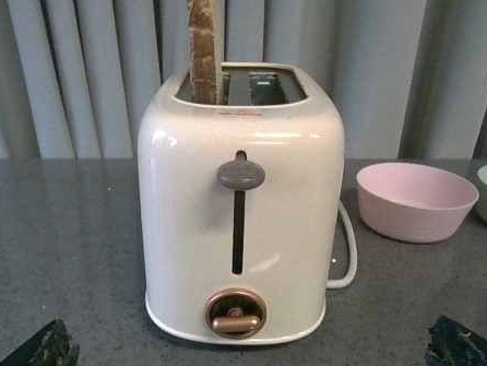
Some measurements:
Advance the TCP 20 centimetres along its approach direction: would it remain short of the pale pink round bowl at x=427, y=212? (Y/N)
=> Y
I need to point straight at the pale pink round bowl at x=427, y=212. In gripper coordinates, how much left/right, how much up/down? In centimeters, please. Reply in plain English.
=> Shift 19.6 centimetres right and 11.2 centimetres down.
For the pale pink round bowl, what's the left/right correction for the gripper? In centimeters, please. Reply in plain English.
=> Probably 19.6 centimetres right.
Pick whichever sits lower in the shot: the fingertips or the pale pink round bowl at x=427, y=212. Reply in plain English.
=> In the shot, the fingertips appear lower than the pale pink round bowl at x=427, y=212.
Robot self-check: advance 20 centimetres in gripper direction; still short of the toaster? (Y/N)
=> N
